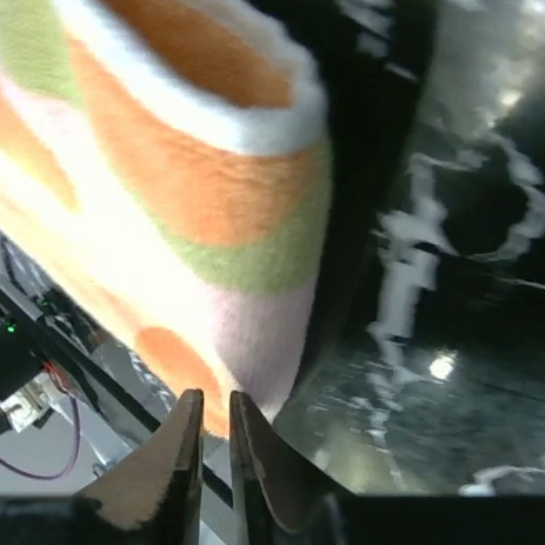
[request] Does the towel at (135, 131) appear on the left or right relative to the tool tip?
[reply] Left.
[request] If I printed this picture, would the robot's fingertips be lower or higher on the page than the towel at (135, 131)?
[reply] Lower.
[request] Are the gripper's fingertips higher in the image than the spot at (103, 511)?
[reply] Yes.
